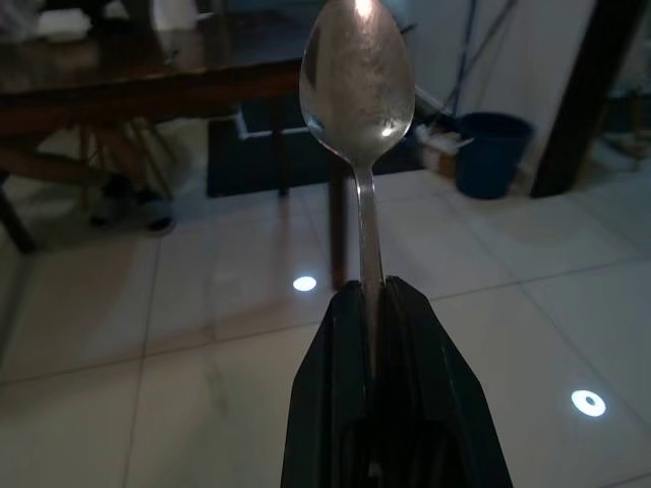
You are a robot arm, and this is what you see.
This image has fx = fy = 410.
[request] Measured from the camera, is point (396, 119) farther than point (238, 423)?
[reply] no
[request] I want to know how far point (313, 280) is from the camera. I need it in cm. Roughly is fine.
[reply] 124
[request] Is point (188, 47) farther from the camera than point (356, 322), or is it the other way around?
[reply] point (188, 47)
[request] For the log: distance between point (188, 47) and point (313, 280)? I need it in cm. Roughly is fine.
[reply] 70
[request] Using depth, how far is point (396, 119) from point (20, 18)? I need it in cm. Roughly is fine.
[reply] 118
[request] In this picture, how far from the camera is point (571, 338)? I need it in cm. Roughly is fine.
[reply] 104
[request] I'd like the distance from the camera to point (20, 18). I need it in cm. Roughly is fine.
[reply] 95
